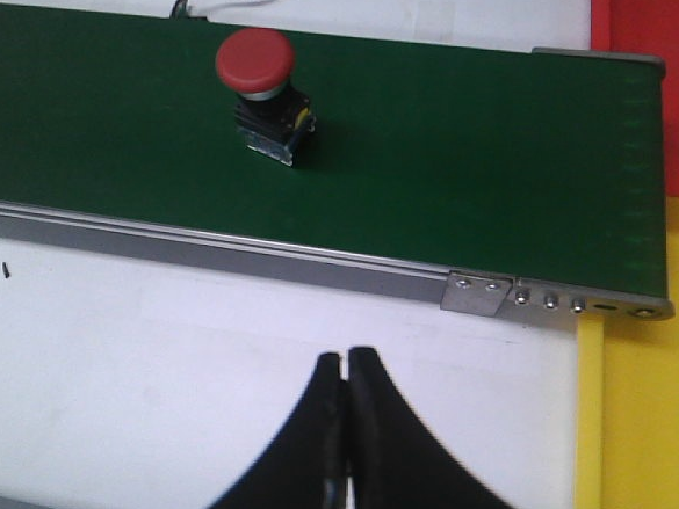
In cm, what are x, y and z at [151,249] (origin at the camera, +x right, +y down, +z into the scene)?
(-13.1, -0.3, 40.1)

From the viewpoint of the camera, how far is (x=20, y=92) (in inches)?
14.60

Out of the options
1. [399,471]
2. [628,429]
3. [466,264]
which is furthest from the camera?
[628,429]

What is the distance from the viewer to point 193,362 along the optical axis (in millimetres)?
370

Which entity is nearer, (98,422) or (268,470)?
(268,470)

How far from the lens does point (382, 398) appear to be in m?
0.092

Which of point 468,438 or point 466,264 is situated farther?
point 468,438

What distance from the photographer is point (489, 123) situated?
33.4 cm

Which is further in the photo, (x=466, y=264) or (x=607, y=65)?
(x=607, y=65)

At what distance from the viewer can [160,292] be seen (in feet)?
1.277

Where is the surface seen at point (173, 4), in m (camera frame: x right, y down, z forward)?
(-0.140, -0.211, 0.481)

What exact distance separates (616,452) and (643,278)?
105 millimetres

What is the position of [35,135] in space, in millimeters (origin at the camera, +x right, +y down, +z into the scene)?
(-189, -74, 358)

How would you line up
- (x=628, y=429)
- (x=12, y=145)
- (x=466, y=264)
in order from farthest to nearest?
(x=12, y=145) > (x=628, y=429) > (x=466, y=264)

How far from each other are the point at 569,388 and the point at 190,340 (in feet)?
0.777

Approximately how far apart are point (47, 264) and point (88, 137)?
0.353 ft

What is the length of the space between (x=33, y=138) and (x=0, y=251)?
0.103 m

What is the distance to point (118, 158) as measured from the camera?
34.6cm

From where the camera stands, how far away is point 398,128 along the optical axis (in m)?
0.338

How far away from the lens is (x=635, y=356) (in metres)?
0.346

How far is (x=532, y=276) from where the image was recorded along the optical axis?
299 mm

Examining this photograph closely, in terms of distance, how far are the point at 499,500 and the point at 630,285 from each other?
0.855 ft

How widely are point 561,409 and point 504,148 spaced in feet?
0.514
